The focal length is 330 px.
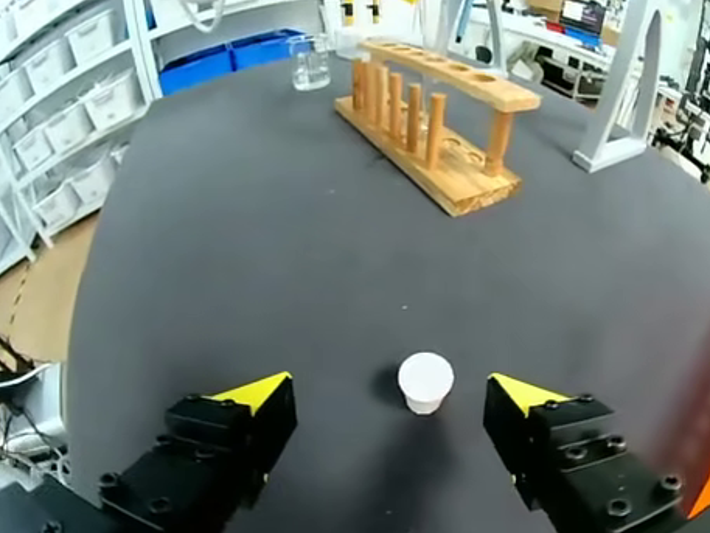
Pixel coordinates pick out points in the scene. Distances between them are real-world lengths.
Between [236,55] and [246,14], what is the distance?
680 millimetres

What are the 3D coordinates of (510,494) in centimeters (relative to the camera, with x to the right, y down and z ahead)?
(6.3, 9.8, 10.3)

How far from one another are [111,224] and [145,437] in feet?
0.763

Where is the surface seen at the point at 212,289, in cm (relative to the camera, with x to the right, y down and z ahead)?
(-9.3, 1.5, 19.8)

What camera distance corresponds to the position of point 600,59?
112.3cm

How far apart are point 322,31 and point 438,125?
2.390m

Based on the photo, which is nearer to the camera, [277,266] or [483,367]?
[483,367]

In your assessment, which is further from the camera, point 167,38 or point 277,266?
point 167,38

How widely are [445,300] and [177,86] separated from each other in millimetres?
1851

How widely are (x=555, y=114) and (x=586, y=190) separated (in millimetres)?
202

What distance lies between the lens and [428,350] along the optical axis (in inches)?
6.18

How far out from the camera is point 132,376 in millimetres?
158

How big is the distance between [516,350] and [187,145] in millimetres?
416

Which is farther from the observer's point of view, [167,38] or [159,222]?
[167,38]

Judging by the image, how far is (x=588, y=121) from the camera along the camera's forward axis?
34.5cm

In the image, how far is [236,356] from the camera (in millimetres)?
165

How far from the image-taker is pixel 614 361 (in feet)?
0.437

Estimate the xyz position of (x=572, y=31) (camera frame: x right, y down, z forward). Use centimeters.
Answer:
(128.3, -145.9, 128.7)

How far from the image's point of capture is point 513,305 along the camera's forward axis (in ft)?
0.553

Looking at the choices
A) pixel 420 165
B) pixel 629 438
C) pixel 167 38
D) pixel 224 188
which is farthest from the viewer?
pixel 167 38

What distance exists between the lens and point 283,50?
4.894ft

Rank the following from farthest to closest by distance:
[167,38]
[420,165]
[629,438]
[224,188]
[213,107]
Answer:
[167,38], [213,107], [224,188], [420,165], [629,438]

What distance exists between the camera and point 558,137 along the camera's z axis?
12.05 inches
